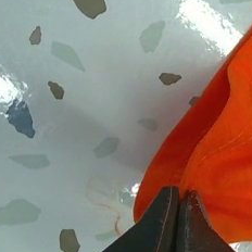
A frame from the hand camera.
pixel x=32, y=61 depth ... 17 cm
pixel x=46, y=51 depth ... 17 cm
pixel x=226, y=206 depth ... 18 cm
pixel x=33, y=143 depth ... 18 cm
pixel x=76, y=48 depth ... 17 cm
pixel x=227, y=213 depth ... 18 cm
